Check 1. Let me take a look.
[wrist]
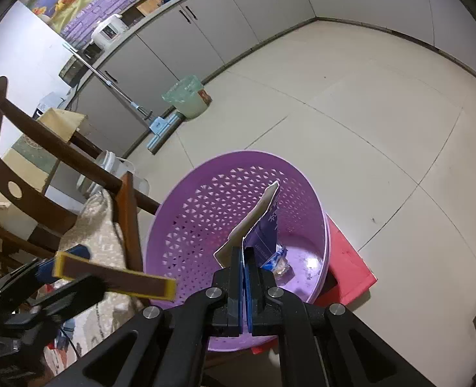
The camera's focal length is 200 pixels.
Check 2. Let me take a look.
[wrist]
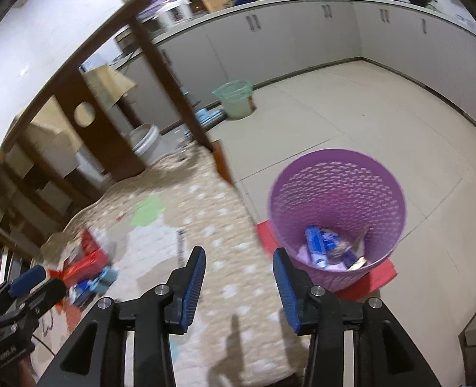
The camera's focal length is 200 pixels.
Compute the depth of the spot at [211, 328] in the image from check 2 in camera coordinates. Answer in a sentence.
The spot at [211, 328] in the image from check 2 sits about 186 mm away.

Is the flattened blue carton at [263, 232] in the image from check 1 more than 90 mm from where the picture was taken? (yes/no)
yes

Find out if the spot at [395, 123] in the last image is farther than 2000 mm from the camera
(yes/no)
no

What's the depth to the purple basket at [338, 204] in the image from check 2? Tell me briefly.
It's about 391 mm away.

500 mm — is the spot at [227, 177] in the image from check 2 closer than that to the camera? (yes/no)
yes

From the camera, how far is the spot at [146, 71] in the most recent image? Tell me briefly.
Close to 1163 mm.

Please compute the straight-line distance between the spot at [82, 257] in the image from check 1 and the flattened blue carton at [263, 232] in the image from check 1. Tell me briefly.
About 150 mm.

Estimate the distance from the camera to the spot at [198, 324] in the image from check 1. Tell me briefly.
59 mm.

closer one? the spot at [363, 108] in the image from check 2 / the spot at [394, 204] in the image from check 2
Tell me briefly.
The spot at [394, 204] in the image from check 2.

